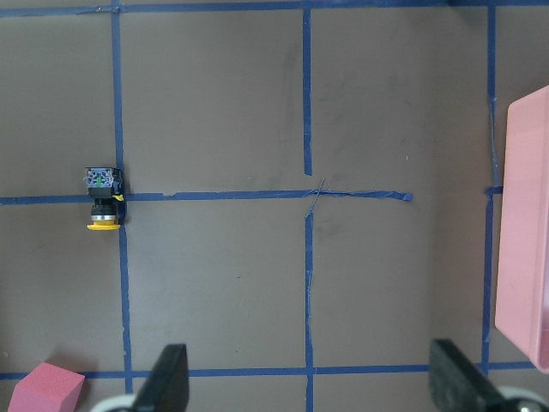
what is distance between the point at (268, 232) and the point at (99, 243)
1. 221 millimetres 2. 346 millimetres 3. 141 millimetres
1
What distance is the point at (268, 232) from the camera at?
1. 520 millimetres 2. 253 millimetres 3. 1070 millimetres
1
What distance is the point at (280, 322) from the camera at?
1. 1015 millimetres 2. 1955 millimetres 3. 527 millimetres
3
From this vantage point, how far off is the point at (352, 38)?
1. 1665 millimetres 2. 919 millimetres 3. 507 millimetres 4. 3018 millimetres
3
How far away does the point at (310, 87) sit from the point where this was shot?
1. 359 millimetres 2. 511 millimetres 3. 726 millimetres
2
